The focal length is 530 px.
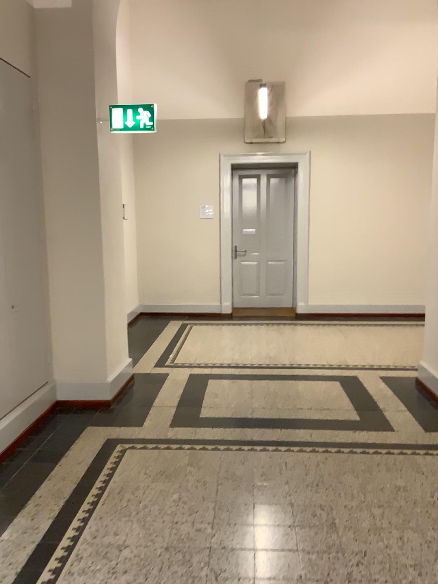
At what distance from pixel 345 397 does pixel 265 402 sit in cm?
68

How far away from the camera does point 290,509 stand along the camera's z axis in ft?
8.96

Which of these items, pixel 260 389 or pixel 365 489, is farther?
pixel 260 389

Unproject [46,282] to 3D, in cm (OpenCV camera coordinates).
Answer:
(-133, -7, 411)

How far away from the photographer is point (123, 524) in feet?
8.54

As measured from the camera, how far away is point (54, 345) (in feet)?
13.8

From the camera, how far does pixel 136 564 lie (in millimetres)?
2293

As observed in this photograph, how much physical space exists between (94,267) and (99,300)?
26 cm

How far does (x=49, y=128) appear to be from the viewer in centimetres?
398

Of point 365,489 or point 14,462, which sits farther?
point 14,462

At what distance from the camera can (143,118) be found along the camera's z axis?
161 inches

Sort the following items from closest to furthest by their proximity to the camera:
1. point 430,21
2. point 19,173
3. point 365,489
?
point 365,489
point 19,173
point 430,21

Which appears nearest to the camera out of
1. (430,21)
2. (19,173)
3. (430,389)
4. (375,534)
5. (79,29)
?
(375,534)

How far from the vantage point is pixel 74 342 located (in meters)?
4.26

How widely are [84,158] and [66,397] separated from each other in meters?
1.89

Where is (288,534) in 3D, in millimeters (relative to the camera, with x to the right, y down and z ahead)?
(329, 1151, 2511)

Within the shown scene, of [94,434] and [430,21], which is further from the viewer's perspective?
[430,21]

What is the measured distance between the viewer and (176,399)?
4382mm

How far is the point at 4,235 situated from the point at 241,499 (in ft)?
7.06

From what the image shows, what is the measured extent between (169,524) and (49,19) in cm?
352

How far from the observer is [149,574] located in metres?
2.23

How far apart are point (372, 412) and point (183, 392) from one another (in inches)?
61.4

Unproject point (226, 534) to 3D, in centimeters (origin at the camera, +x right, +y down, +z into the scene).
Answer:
(3, 115, 252)
